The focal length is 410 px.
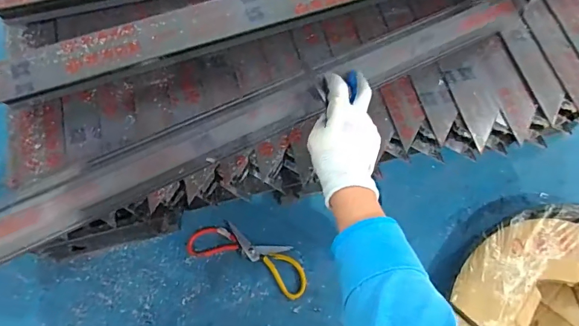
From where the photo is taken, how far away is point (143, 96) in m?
0.664

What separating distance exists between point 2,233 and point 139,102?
0.293 m

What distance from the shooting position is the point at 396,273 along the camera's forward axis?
0.364m

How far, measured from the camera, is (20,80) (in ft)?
1.937

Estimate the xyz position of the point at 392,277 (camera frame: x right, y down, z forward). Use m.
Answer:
(0.092, 0.101, 0.363)

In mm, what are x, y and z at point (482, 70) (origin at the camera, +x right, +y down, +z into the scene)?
(322, -154, 684)

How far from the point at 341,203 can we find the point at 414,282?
11.8 centimetres

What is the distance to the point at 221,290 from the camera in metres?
0.810

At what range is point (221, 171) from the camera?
0.621m

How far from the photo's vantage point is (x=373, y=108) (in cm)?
66.0

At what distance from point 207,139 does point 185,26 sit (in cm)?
22.8

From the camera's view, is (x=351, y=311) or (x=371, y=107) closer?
(x=351, y=311)

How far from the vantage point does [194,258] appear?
83.3 centimetres

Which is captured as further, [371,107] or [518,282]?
[518,282]

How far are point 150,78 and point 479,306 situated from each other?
691mm

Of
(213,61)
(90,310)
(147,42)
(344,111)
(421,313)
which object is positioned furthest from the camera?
(90,310)

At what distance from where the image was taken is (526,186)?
36.10 inches

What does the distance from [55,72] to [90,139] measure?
0.357 feet

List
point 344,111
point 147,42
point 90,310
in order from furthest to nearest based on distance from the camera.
point 90,310, point 147,42, point 344,111

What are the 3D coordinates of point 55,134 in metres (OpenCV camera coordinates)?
(-0.363, -0.043, 0.635)

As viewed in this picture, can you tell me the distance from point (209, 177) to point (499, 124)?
18.56 inches

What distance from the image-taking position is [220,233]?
0.848 m

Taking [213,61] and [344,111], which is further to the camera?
[213,61]
